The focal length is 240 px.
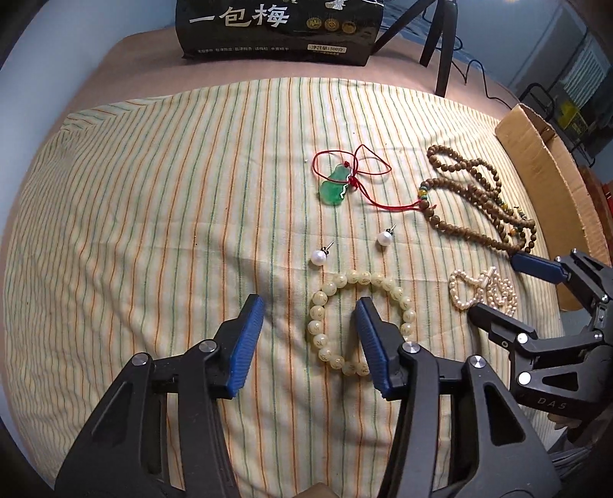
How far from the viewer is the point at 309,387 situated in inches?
4.13

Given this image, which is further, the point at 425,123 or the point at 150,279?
the point at 425,123

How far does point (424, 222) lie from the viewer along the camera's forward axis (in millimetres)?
148

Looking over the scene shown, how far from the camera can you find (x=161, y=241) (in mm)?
120

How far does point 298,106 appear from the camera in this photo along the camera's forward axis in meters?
0.175

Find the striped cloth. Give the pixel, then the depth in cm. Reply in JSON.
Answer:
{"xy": [153, 215], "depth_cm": 12.5}

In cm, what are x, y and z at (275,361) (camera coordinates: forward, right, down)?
(10.8, -1.6, 6.0)

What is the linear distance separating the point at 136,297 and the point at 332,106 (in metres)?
0.206

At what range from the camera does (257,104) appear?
0.561 ft

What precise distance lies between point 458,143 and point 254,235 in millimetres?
220

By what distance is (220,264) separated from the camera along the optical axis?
12.1 centimetres

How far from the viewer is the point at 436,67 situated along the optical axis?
0.291 metres

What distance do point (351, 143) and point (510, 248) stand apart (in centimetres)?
16.1

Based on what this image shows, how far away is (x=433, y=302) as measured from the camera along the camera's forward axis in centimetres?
12.8

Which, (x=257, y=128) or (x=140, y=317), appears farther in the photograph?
(x=257, y=128)

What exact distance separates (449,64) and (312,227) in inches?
11.92

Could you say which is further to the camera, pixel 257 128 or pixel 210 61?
pixel 210 61

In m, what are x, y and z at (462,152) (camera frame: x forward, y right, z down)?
(0.188, 0.157, -0.090)
